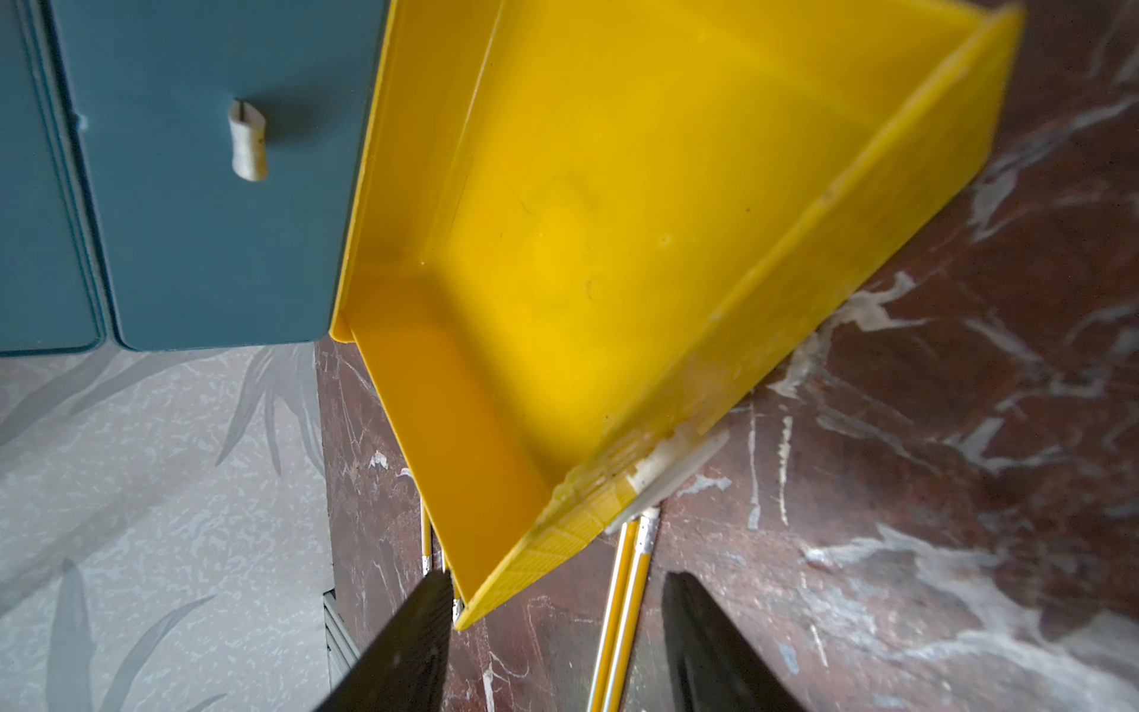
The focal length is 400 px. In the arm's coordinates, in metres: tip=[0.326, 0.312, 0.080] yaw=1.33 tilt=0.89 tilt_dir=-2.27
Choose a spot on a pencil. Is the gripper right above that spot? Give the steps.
Pencil: pixel (626, 540)
Going straight down, the gripper lands at: (708, 495)
Error right in the image ≈ -0.031 m
Error up in the image ≈ -0.027 m
Image right, in the arm's axes = (cos(yaw), sin(yaw)) = (cos(1.33), sin(1.33)) = (0.238, 0.971)
Image up, in the arm's axes = (-sin(yaw), cos(yaw)) = (-0.971, 0.238)
Move = error right * image right + error up * image up = -0.031 * (0.238, 0.971) + (-0.027) * (-0.971, 0.238) = (0.019, -0.037) m
Goal = tip + move = (0.326, 0.312) + (0.019, -0.037) = (0.345, 0.275) m
Distance to move = sqrt(0.019^2 + (-0.037)^2) = 0.042 m
Lined up (within 0.02 m)? 0.042 >= 0.02, so no
